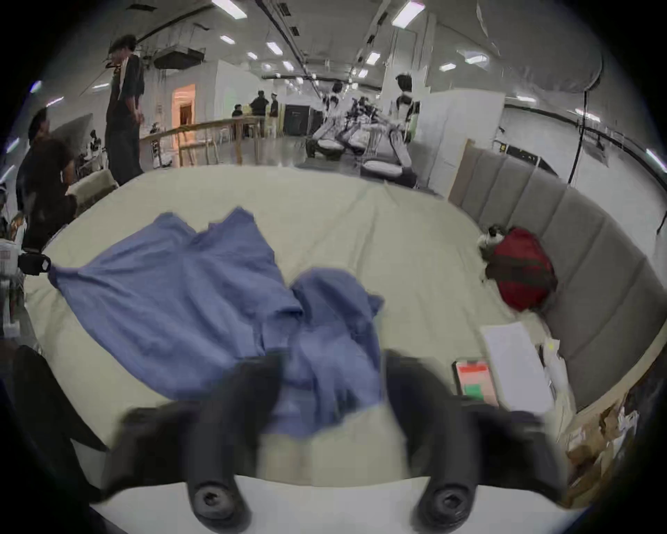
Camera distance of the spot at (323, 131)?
120.6in

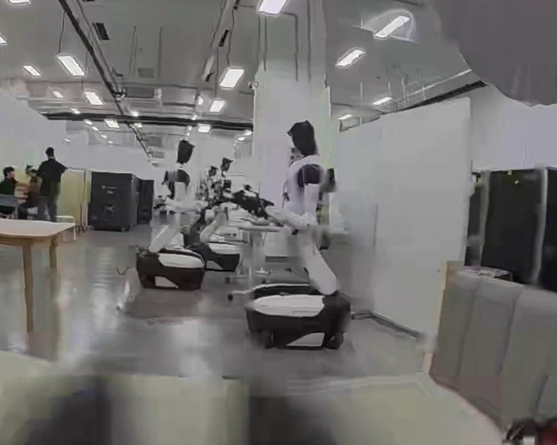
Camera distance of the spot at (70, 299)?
117.1in

